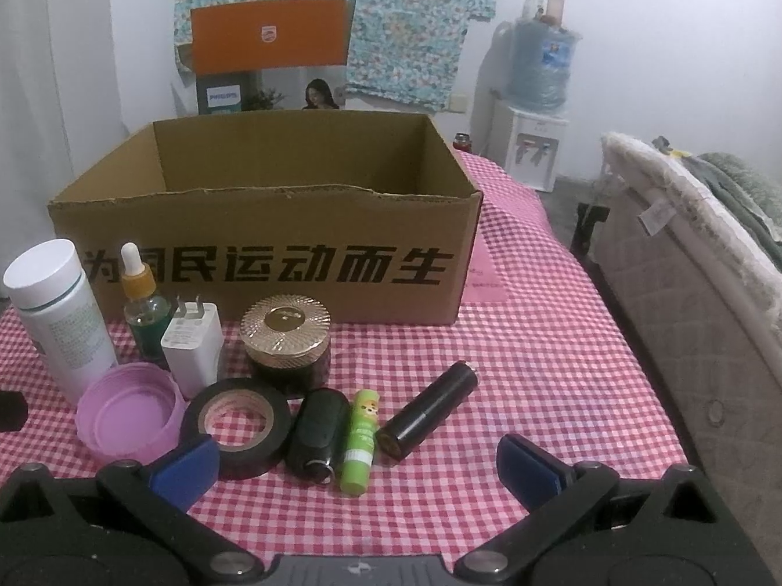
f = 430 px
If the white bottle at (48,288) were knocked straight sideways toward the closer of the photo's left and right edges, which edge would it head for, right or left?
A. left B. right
A.
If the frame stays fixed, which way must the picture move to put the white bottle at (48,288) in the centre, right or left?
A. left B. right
B.
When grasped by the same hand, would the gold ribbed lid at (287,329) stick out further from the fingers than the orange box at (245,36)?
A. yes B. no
B.
